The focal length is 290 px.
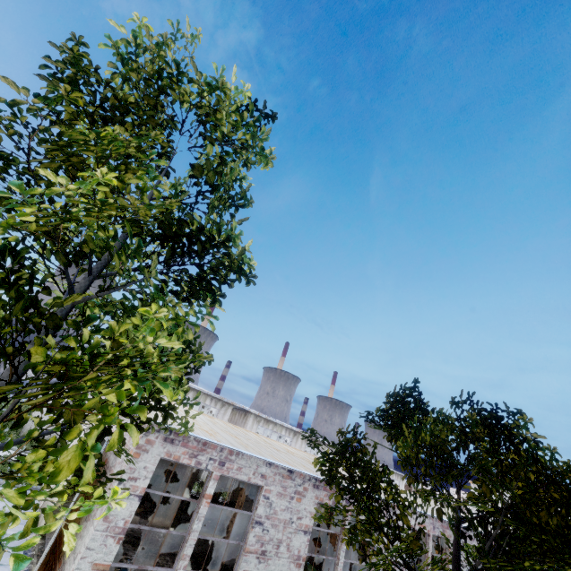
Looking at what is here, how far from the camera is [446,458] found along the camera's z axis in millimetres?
6859

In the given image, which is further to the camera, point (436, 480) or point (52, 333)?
point (436, 480)

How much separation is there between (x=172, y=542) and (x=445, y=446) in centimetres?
1454

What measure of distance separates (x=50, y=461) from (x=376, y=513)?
7955mm

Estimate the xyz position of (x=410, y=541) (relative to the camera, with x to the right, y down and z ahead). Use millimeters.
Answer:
(3095, 6382, 7138)

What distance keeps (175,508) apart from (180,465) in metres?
3.66

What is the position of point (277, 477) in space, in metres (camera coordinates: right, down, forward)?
(-0.29, 6.59, 9.85)

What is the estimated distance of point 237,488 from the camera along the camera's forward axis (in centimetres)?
2100

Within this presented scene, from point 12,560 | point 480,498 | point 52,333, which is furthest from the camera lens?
point 480,498

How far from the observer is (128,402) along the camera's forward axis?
16.0 feet

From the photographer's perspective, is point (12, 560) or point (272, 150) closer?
point (12, 560)

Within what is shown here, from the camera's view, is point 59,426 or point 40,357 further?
point 59,426

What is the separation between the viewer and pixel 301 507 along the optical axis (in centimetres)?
1015

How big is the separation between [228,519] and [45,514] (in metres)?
22.5

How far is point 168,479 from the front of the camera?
18.3 meters

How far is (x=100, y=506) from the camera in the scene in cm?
249

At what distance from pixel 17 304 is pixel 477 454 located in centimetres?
801

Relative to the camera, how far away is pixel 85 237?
3.99 m

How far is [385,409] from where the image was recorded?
9.12m

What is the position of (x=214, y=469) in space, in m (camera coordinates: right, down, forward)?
(-2.15, 5.57, 8.67)

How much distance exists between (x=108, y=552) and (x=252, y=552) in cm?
421

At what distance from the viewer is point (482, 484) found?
5828 mm

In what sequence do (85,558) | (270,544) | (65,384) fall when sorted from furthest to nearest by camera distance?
(270,544) > (85,558) > (65,384)
